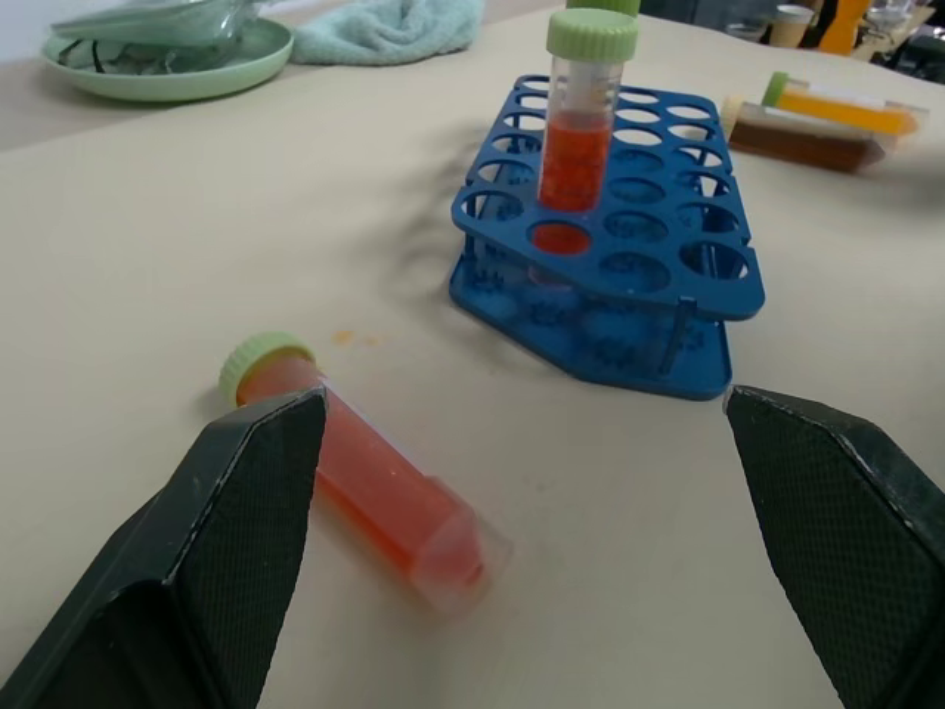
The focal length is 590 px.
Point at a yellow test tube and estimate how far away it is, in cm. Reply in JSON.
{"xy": [789, 95], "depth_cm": 45.4}
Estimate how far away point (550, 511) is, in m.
0.189
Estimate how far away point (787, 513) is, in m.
0.083
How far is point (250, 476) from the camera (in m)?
0.071
